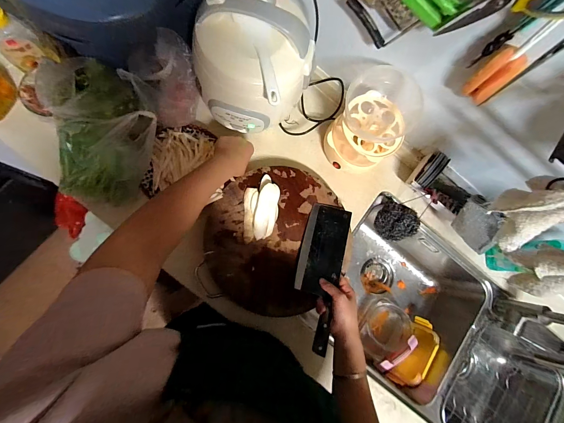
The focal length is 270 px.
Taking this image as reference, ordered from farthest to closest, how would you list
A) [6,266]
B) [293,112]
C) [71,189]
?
[6,266] → [293,112] → [71,189]

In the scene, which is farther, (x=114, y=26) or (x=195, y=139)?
(x=195, y=139)

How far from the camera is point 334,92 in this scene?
678mm

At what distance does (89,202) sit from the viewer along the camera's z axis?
54.0 cm

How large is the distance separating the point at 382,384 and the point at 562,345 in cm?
51.0

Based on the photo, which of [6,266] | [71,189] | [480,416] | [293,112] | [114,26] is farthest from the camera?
[6,266]

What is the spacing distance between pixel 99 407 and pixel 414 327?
79.8 centimetres

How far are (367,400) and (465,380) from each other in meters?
0.568

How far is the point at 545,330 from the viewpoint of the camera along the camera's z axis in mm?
723

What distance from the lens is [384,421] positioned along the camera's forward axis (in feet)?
2.014

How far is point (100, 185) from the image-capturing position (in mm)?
533

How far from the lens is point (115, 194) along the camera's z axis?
54.2cm

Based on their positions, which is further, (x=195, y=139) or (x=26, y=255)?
(x=26, y=255)

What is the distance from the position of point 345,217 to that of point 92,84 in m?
0.533

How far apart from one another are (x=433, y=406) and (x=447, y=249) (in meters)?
0.383

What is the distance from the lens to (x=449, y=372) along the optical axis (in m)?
0.686

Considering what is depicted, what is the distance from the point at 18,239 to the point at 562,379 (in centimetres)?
196.8

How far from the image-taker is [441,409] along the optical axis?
65.7 cm

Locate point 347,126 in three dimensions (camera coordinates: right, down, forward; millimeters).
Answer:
(135, -175, 560)

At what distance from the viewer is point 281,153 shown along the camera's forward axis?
687 mm

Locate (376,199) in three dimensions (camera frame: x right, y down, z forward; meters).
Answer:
(0.247, -0.032, 0.708)

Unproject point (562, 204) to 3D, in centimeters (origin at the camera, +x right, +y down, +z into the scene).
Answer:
(35.4, -0.9, 34.2)

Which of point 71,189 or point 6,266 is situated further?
point 6,266
